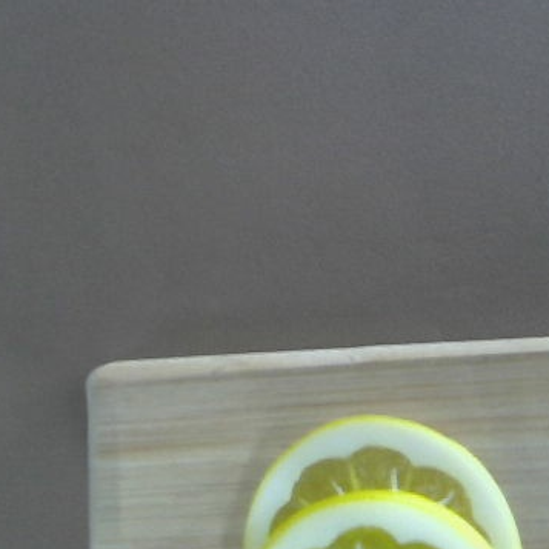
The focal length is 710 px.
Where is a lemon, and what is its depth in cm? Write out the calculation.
Pixel: (363, 452)
Opposite edges: (260, 484), (495, 484)
Size in pixels = 495 - 260 = 235 px
Real size ≈ 5.1 cm
Distance from the camera = focal length · real size / size in pixels = 710 · 5.1 / 235 = 15.4 cm
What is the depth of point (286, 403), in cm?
17.1
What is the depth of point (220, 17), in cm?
20.1
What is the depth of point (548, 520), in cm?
16.2
